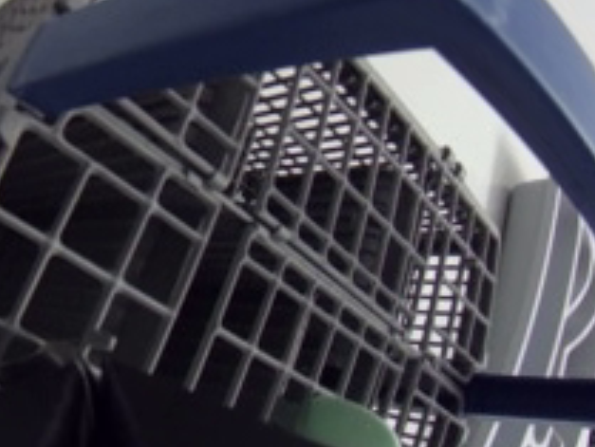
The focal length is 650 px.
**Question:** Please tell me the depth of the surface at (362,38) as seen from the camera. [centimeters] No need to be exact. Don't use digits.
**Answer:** Nine centimetres

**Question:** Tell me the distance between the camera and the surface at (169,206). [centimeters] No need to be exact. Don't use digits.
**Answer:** Fifteen centimetres

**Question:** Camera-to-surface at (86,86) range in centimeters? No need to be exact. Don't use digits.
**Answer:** Eleven centimetres

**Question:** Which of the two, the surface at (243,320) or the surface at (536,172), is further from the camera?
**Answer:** The surface at (536,172)

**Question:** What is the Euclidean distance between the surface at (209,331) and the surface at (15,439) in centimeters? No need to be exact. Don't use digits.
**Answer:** Nine centimetres

